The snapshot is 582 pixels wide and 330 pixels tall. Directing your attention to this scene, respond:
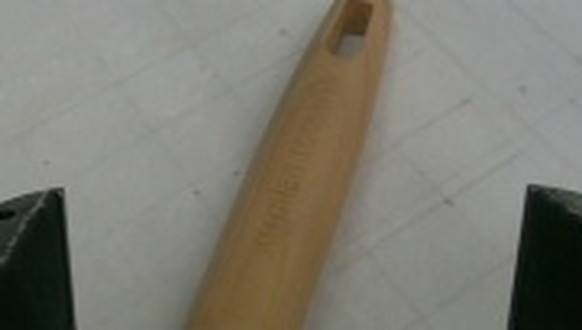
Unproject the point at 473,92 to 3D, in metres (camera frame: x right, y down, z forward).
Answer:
(0.046, -0.018, 0.185)

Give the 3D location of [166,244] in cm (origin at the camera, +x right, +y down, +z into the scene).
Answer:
(-2.9, 1.9, 16.1)

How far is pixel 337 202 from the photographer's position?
155 mm

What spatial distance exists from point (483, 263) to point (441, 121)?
39 mm

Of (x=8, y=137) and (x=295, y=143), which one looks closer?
(x=295, y=143)

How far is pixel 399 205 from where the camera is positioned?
6.57 inches

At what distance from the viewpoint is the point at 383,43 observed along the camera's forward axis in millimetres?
185

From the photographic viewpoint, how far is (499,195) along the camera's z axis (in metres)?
0.168

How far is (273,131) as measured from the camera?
0.164m

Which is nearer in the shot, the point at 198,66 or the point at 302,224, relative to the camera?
the point at 302,224

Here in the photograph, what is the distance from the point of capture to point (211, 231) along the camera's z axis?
0.163 metres

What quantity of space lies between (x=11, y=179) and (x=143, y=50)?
0.170 ft

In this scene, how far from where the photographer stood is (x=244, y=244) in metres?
0.144

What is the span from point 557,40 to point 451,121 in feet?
0.129

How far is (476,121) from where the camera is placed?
0.180m

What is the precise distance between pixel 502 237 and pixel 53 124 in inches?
4.52

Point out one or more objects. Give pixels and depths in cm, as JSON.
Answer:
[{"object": "handle", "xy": [279, 221], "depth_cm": 14.7}]

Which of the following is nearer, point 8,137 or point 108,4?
point 8,137
